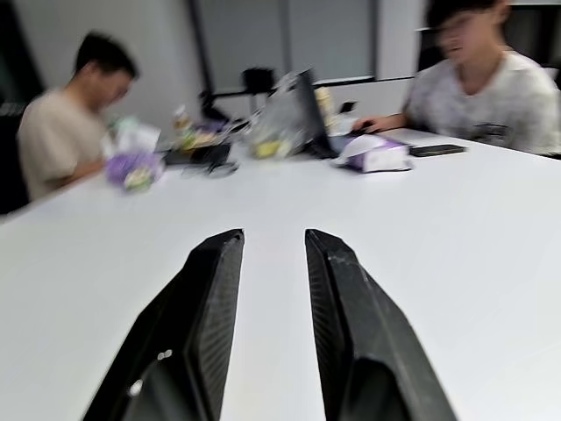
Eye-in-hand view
<question>Where in the image do you see a laptop, and how far from the camera (in inches)?</question>
<answer>(313, 115), 31 inches</answer>
<question>The surface at (41, 147) or the surface at (205, 287): which one is nearer the camera?</question>
<answer>The surface at (205, 287).</answer>
